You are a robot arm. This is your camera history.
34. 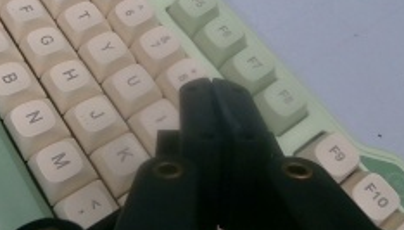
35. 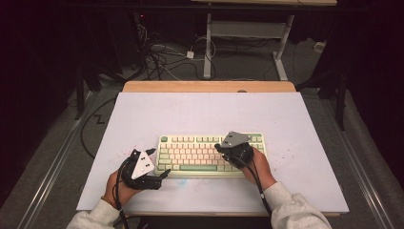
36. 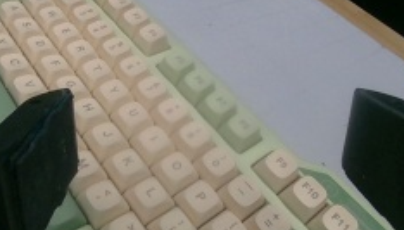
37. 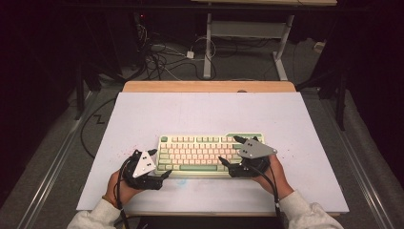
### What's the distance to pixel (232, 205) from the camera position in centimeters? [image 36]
I'd say 17.8 centimeters.

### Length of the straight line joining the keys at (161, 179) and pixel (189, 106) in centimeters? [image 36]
Straight line: 5.1 centimeters.

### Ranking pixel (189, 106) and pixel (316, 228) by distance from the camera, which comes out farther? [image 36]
Pixel (189, 106), I'd say.

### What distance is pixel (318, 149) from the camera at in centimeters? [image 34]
14.2 centimeters, roughly.

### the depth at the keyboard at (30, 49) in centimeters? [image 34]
Roughly 14.0 centimeters from the viewpoint.

